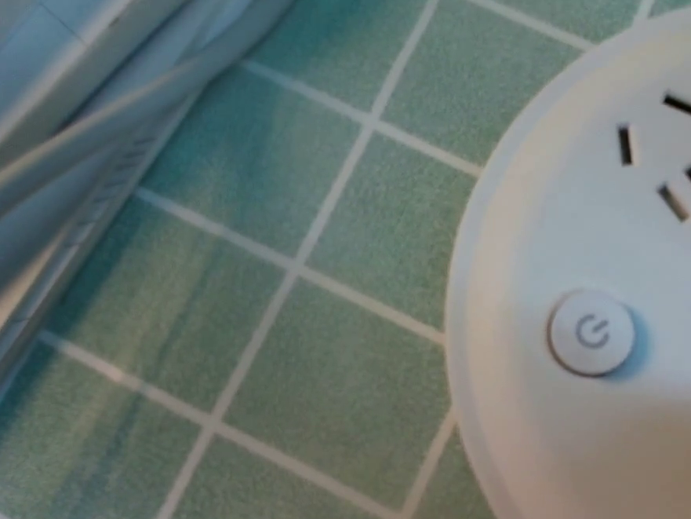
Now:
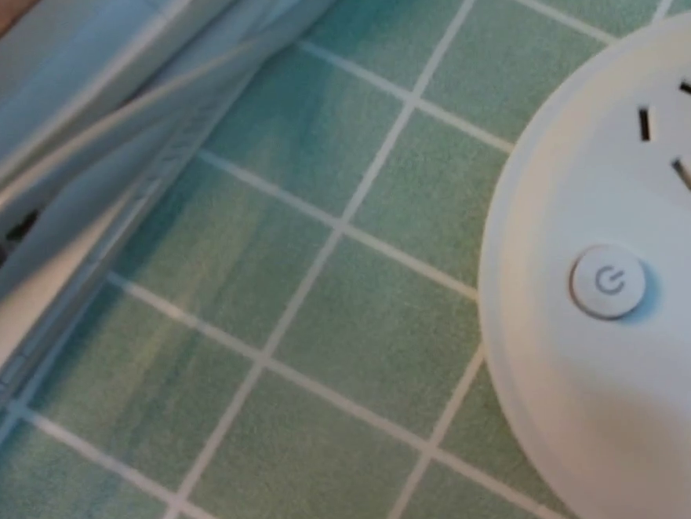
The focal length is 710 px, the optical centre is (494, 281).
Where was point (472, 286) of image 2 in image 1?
[442, 333]
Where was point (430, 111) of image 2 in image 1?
[390, 134]
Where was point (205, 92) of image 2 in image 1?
[133, 127]
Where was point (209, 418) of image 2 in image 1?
[156, 491]
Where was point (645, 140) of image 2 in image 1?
[626, 163]
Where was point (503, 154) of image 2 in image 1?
[472, 180]
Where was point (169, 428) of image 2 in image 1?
[111, 504]
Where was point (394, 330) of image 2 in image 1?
[358, 384]
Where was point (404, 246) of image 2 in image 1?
[366, 288]
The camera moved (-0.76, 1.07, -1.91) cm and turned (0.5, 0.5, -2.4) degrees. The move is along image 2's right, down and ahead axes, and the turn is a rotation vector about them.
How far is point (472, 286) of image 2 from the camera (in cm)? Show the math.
Match in image 1: (442, 333)
Lens distortion: small
With the camera's turn undone = (442, 333) rotated by (-0.5, -0.5, 2.4) degrees = (433, 337)
Parallax in y = 337 - 286 = 51 px
Pixels from centre = 337 - 281 = 56 px
Depth = (focal length * move down - pixels from centre * move ahead) / parallax = (710 * 1.07 - 56 * (-1.91)) / 51 = (759.7 - (-106.96)) / 51 = 866.66 / 51 = 17.0 cm
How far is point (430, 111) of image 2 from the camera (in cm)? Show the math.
Match in image 1: (390, 134)
Lens distortion: small
With the camera's turn undone = (390, 134) rotated by (-0.5, -0.5, 2.4) degrees = (390, 136)
Parallax in x = 390 - 430 = -40 px
Pixels from centre = 390 - 494 = -104 px
Depth = (focal length * move right - pixels from centre * move ahead) / parallax = (710 * (-0.76) - (-104) * (-1.91)) / (-40) = (-539.6 - 198.64) / (-40) = -738.24 / (-40) = 18.5 cm
